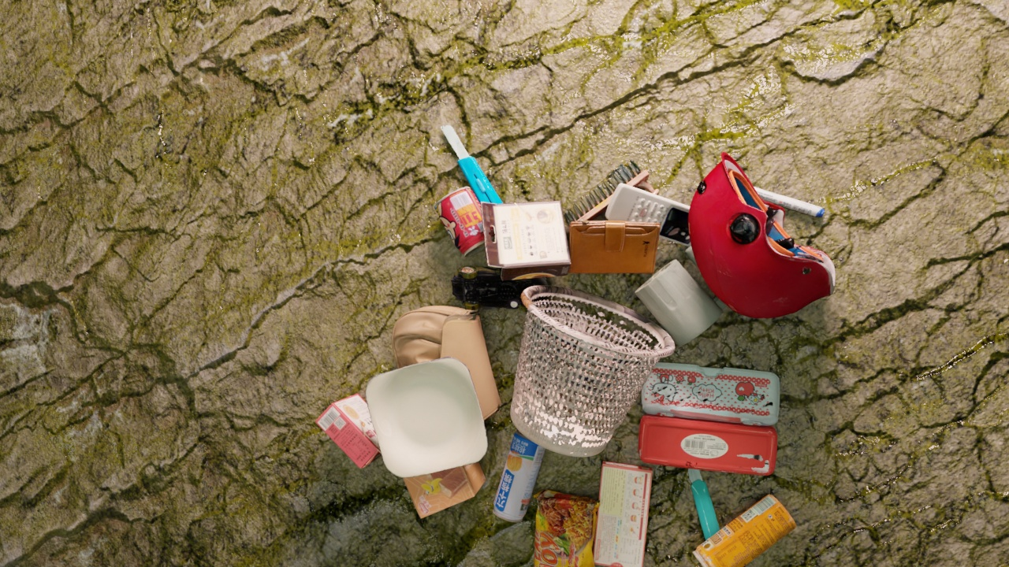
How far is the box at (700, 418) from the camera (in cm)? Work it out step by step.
Edges: (641, 419), (778, 418)
Real size across the view ≈ 20.6 cm
Apparent size = sqrt((778 - 641)^2 + (419 - 418)^2) = 137 px
Focal length ≈ 720 px
Depth = focal length * real size / apparent size = 720 * 20.6 / 137 = 108.3 cm
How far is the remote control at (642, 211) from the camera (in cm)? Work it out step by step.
Edges: (609, 199), (688, 225)
Real size across the view ≈ 12.3 cm
Apparent size = sqrt((688 - 609)^2 + (225 - 199)^2) = 83 px
Depth = focal length * real size / apparent size = 720 * 12.3 / 83 = 106.7 cm
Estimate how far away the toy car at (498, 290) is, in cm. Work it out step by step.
Edges: (451, 282), (547, 282)
Real size across the view ≈ 15.0 cm
Apparent size = 547 - 451 = 96 px
Depth = focal length * real size / apparent size = 720 * 15.0 / 96 = 112.5 cm
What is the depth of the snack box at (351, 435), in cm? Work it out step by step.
Edges: (330, 403), (378, 453)
Real size across the view ≈ 10.9 cm
Apparent size = sqrt((378 - 330)^2 + (453 - 403)^2) = 69 px
Depth = focal length * real size / apparent size = 720 * 10.9 / 69 = 113.7 cm
